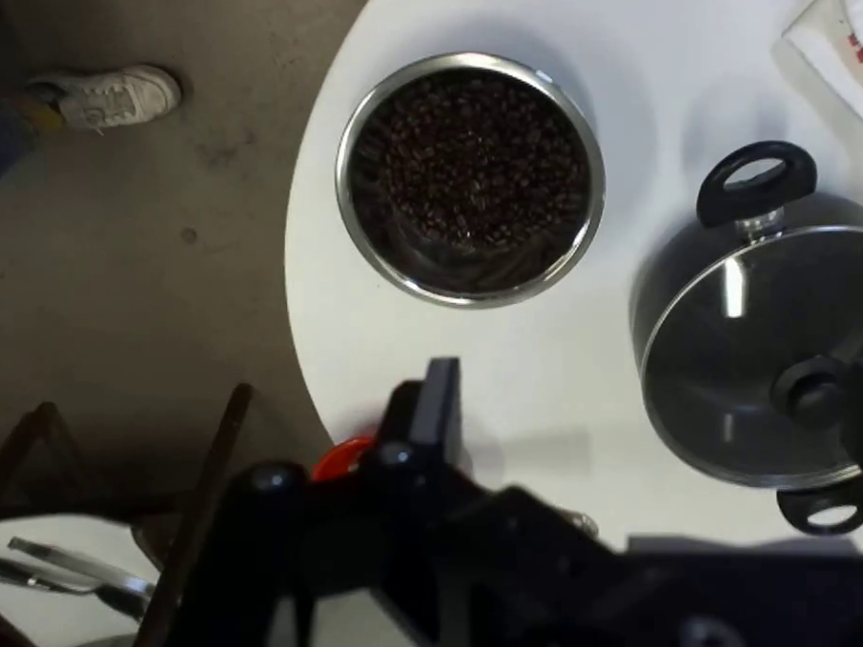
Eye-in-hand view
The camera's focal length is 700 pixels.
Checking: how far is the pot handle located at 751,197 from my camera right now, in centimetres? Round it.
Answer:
49 cm
